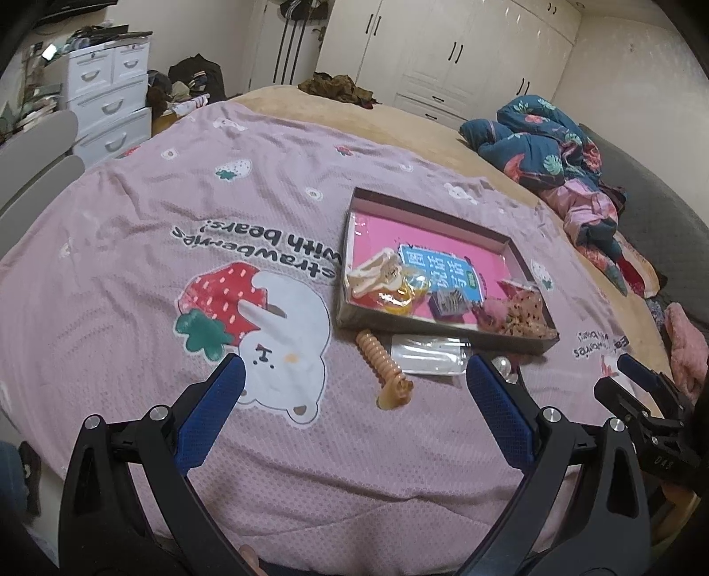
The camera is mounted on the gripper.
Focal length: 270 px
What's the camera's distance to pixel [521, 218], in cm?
around 62.2 cm

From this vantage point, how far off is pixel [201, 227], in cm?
around 30.0 cm

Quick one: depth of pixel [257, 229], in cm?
around 31.6 cm

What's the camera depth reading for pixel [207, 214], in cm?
around 31.6 cm

